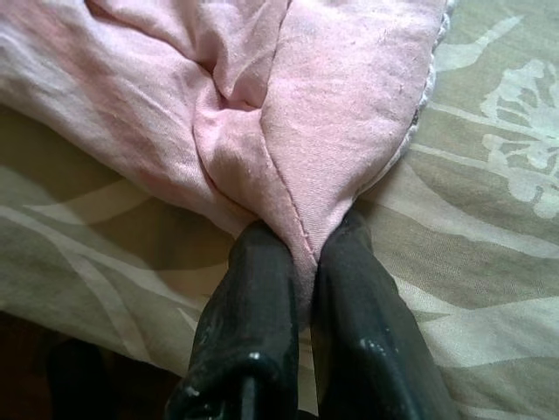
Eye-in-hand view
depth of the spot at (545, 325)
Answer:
Its depth is about 10.8 cm.
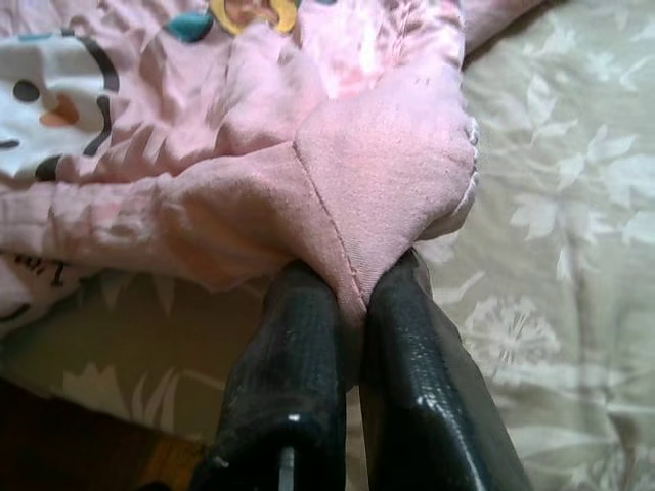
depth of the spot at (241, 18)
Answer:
Its depth is about 28.2 cm.
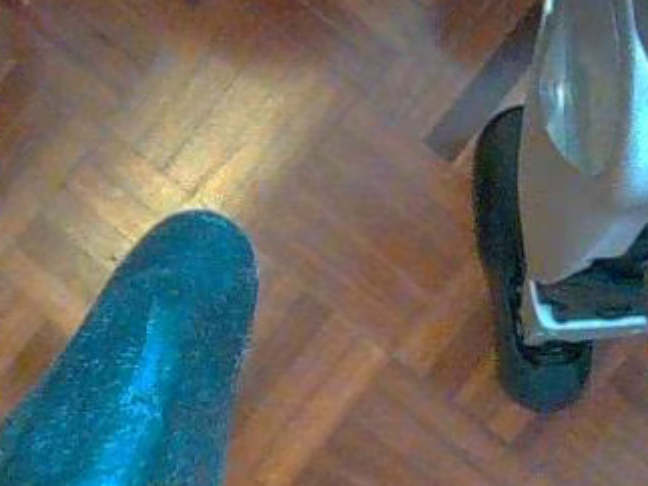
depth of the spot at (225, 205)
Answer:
Its depth is about 56.8 cm.
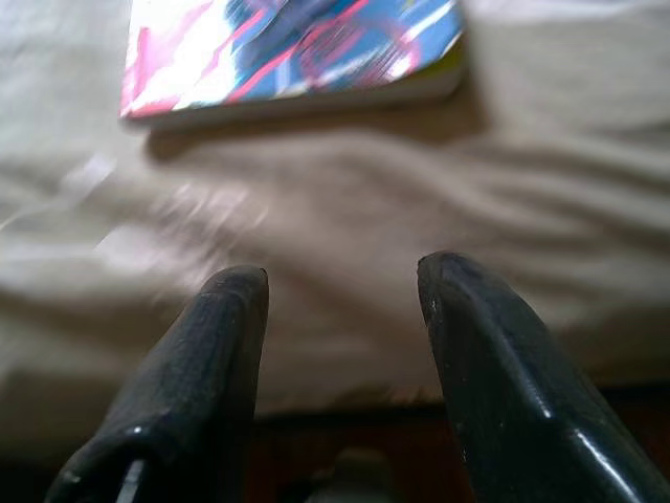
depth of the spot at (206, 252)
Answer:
Its depth is about 16.1 cm.
